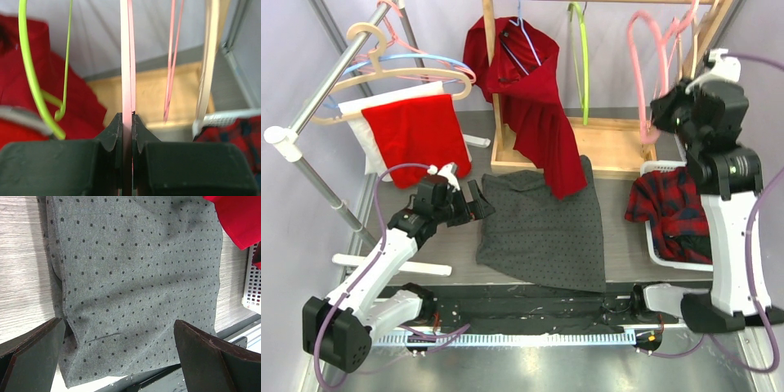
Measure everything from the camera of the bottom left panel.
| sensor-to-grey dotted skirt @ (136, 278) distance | 313 mm. |
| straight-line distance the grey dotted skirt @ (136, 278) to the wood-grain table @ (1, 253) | 188 mm. |
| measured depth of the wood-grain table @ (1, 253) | 209 mm. |
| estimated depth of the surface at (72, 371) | 236 mm. |
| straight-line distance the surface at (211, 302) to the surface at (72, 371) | 354 mm. |
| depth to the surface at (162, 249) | 323 mm. |
